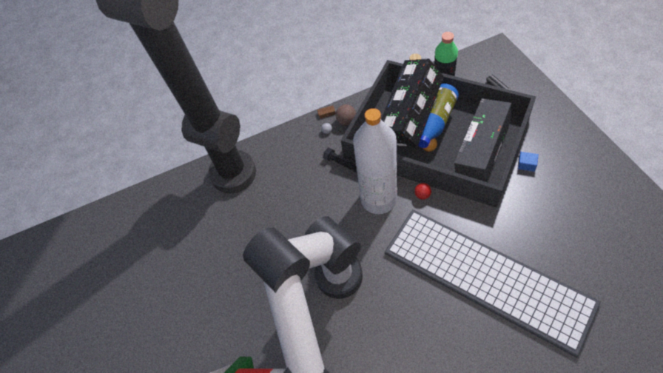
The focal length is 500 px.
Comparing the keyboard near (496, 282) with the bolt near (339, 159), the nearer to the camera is the keyboard.
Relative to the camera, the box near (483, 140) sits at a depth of 1.2 m.
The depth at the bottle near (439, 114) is 1.2 m.
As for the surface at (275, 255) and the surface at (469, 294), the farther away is the surface at (469, 294).
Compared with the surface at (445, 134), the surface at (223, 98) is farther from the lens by 1.3 m.
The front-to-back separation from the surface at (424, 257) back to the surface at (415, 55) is 0.3 m.
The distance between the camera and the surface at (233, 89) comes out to 2.6 m.
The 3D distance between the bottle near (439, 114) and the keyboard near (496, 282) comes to 0.4 m.
